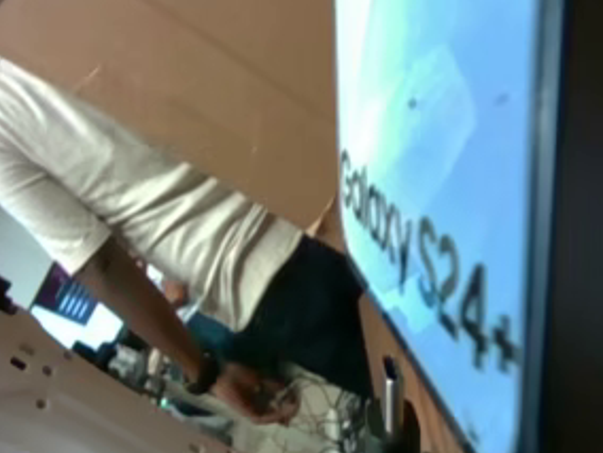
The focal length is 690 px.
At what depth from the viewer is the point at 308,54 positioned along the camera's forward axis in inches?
34.69

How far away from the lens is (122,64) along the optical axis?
2.867 feet

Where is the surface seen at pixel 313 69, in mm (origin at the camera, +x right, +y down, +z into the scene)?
(19, -197, 887)

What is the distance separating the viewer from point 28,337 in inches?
17.15

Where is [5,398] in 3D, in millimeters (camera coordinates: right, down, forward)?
(-162, 97, 412)

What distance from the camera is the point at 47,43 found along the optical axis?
86.7 centimetres

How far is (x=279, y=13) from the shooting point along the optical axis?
863 millimetres

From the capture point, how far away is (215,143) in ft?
2.99

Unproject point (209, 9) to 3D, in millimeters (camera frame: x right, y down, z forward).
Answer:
(-104, -257, 857)

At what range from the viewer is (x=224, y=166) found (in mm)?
923

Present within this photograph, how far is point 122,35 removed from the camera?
86.3cm

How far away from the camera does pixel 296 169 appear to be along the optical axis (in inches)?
36.67
